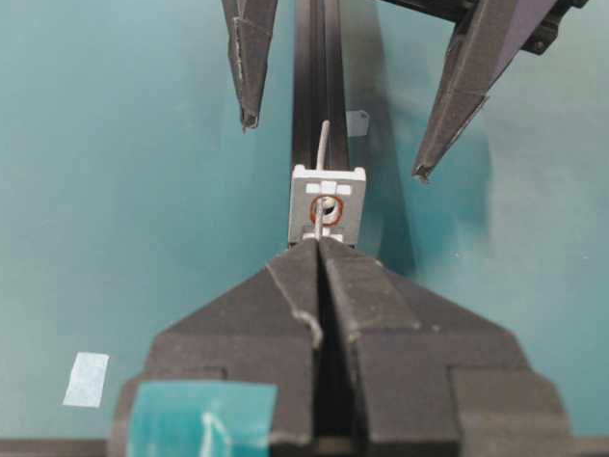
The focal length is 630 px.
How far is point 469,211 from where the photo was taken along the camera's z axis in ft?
0.812

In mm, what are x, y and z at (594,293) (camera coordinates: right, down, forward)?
(104, 23, 225)

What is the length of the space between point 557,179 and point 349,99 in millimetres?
98

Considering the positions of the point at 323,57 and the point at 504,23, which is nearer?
the point at 504,23

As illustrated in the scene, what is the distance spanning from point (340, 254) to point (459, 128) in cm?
7.8

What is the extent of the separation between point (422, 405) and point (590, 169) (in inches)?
9.07

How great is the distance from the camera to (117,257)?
0.219 meters

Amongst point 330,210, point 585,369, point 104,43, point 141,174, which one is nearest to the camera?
point 330,210

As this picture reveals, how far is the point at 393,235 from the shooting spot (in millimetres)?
236

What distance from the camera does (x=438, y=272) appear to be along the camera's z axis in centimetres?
22.6

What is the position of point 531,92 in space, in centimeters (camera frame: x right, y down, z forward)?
(11.0, -6.6, 30.4)

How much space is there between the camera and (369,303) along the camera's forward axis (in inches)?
3.90

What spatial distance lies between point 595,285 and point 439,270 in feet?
0.187

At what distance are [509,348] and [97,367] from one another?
14.4 cm

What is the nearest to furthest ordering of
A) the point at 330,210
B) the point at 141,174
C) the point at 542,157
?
1. the point at 330,210
2. the point at 141,174
3. the point at 542,157

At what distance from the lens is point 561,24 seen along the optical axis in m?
0.351

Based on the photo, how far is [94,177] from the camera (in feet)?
0.800

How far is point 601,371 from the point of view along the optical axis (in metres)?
0.204

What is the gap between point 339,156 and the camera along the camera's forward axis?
20.5 centimetres

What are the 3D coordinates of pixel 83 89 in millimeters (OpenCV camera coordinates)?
(-99, -62, 280)

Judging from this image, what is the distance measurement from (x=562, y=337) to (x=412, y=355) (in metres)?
0.151

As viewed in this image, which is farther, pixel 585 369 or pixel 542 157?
pixel 542 157

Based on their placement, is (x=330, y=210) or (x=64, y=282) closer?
(x=330, y=210)
